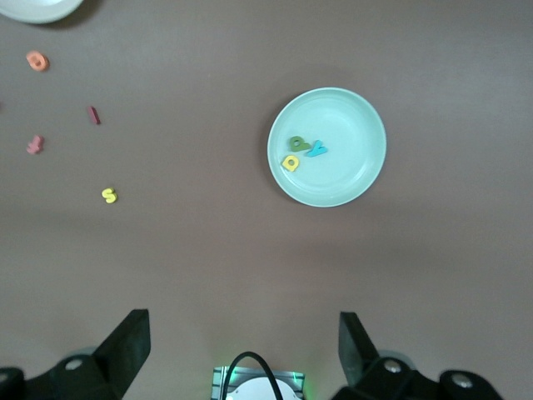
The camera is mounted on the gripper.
Projected onto the approach axis, the distance from the fingertips to the blue plate located at (x=336, y=117) comes to 15.7 inches.
The lateral move that lines the hand up with the blue plate located at (x=336, y=117) is 5.1 inches to the right.
Viewed through the wrist-mounted camera, the blue plate located at (x=336, y=117) is displaced vertically from the gripper's boresight by 6.2 inches up.
